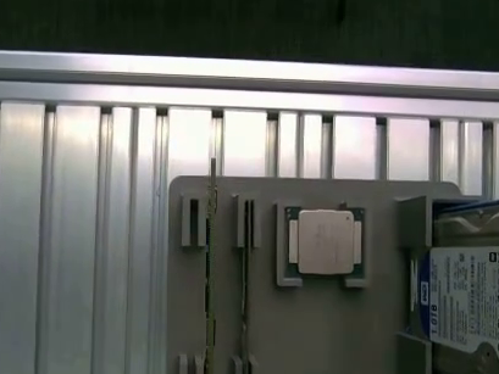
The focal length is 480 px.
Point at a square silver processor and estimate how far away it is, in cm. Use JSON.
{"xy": [326, 230], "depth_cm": 32.4}
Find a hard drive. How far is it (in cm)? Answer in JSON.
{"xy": [494, 310], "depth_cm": 24.5}
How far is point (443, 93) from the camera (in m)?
0.354
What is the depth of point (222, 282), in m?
0.333
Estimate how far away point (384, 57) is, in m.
1.211
